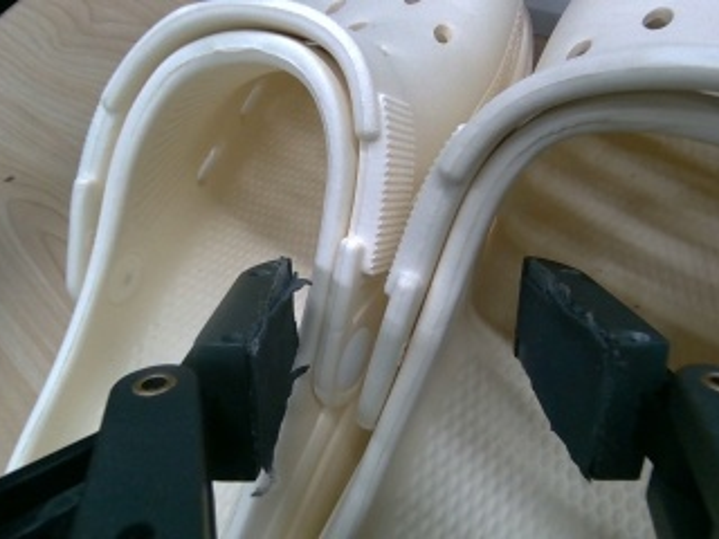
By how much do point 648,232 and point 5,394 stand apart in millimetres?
257

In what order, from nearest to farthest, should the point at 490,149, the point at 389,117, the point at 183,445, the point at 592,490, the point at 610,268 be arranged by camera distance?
the point at 183,445, the point at 490,149, the point at 389,117, the point at 592,490, the point at 610,268

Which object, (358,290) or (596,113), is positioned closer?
(596,113)

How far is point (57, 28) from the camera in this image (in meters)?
0.33

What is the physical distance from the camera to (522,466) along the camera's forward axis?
0.14 m

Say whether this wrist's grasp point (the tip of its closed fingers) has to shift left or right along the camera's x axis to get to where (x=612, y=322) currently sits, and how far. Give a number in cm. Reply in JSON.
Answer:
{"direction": "right", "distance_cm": 2.6}

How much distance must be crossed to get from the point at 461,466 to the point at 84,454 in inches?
4.41

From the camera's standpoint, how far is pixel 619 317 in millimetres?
72

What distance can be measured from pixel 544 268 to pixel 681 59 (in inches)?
1.59

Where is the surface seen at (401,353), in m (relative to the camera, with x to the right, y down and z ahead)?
(0.009, 0.017, 0.100)

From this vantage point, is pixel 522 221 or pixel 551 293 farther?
pixel 522 221

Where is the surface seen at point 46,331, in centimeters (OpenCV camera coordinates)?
(-13.8, 2.7, 21.5)

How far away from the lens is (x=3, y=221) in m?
0.26

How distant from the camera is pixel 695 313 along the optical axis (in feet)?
0.49

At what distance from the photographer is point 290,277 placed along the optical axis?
100 millimetres

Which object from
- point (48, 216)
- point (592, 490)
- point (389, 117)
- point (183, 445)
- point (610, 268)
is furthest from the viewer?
point (48, 216)

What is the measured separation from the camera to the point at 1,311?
22.7 cm

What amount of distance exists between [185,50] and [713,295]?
0.547 ft

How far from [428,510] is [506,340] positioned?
0.06m

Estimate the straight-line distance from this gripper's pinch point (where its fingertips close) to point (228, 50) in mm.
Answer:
73

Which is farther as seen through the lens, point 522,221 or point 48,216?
point 48,216

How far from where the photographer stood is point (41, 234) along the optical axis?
9.57 inches

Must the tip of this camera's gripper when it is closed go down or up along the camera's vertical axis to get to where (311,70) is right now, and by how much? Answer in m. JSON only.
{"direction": "up", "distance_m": 0.052}

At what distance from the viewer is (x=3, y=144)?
0.29 meters

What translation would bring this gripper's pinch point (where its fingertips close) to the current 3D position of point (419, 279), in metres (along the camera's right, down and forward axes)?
(0.001, -0.007, -0.020)

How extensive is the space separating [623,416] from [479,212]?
40 millimetres

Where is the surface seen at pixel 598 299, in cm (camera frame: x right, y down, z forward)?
(3.9, 0.5, 7.9)
